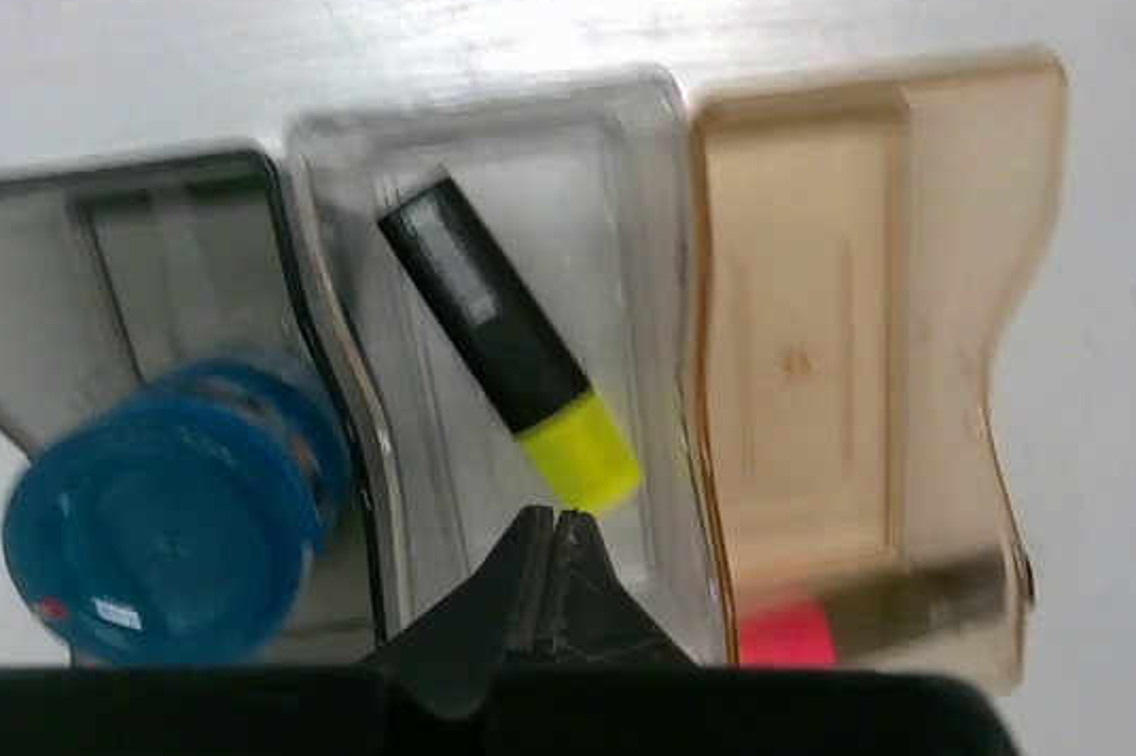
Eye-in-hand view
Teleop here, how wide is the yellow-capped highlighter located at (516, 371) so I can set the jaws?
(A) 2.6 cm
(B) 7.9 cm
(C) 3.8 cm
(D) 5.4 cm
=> (A)
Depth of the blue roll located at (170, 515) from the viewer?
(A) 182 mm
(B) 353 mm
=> (A)
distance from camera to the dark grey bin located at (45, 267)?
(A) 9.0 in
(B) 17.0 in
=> (A)
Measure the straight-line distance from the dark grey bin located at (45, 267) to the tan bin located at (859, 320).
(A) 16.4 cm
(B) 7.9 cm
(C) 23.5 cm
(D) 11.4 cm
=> (C)
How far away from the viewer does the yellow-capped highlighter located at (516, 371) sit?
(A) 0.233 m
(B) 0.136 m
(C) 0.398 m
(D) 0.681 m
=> (A)
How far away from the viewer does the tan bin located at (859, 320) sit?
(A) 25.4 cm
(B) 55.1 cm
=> (A)
